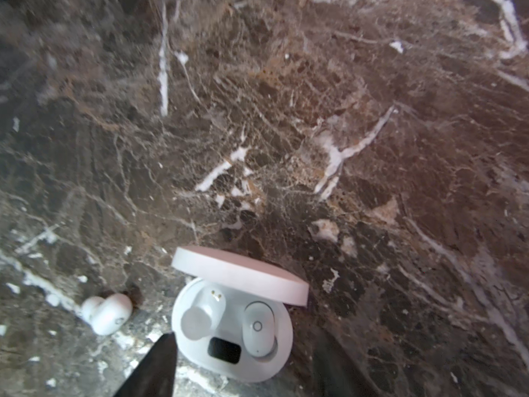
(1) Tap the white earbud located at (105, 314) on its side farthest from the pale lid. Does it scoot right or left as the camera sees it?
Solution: right
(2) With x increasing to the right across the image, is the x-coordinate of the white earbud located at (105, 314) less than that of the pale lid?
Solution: yes
